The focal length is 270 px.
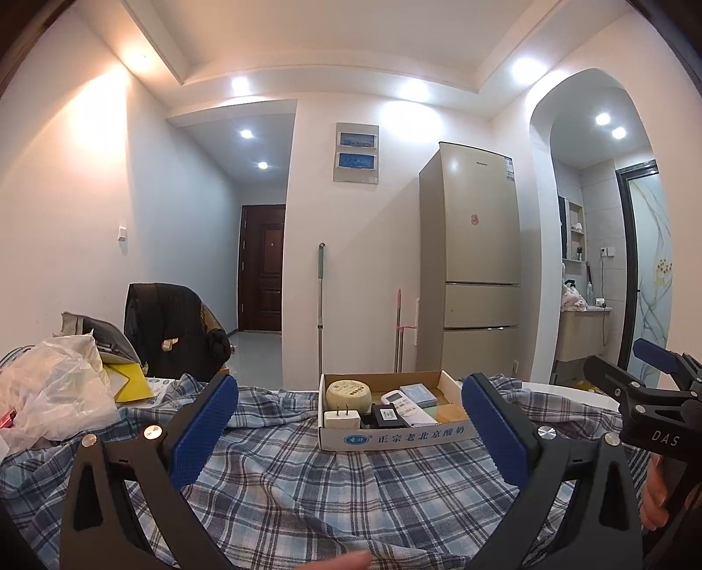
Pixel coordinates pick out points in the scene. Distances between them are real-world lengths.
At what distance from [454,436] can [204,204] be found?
3.48 metres

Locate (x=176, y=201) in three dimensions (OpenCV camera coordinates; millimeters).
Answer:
(-1756, -956, 2178)

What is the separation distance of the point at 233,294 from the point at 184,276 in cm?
162.4

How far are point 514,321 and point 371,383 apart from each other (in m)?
1.32

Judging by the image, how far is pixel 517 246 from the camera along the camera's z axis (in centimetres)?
137.6

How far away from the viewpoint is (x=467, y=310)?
1.39 m

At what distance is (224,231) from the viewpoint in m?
3.63

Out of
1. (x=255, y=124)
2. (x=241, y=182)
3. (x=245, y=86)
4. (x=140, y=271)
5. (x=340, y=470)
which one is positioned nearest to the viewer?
(x=340, y=470)

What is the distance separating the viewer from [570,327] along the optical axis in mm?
1507

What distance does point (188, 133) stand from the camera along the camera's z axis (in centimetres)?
209.6

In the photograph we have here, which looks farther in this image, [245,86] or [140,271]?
[140,271]

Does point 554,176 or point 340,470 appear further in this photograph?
point 554,176

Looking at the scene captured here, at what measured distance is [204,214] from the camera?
9.508 ft

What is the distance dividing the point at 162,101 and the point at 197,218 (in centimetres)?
150.7

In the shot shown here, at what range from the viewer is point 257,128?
2249mm

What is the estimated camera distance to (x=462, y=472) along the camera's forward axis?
0.843 feet

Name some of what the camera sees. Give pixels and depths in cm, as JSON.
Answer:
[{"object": "cardboard box", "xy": [395, 436], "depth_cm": 31.6}, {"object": "checked cloth", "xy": [307, 491], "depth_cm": 23.2}]

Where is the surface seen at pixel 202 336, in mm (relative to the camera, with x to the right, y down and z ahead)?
(-826, 228, 1330)
